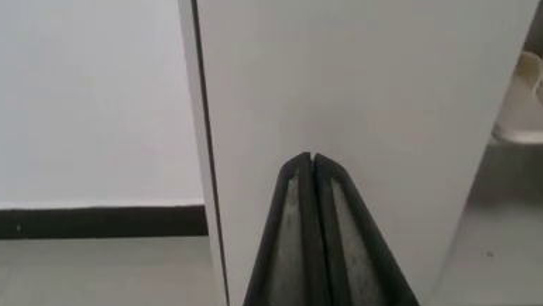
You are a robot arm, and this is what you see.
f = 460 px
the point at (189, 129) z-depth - 0.733 m
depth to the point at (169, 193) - 0.811 m
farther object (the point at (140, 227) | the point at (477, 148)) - the point at (140, 227)
